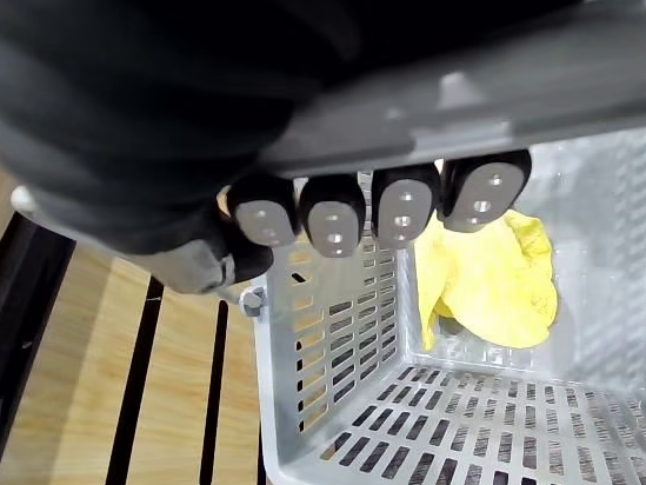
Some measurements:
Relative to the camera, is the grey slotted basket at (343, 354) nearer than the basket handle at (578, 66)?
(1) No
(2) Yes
1
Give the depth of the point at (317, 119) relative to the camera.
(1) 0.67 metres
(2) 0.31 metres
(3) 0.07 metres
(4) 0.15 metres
3
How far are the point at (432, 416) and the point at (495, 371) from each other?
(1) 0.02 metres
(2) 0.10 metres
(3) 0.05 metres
2
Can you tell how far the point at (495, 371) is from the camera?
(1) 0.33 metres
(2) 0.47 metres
1
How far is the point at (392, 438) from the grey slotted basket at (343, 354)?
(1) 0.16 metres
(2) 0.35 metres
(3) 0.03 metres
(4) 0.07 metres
4
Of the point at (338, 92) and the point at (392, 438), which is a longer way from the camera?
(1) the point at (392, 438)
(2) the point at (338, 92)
1
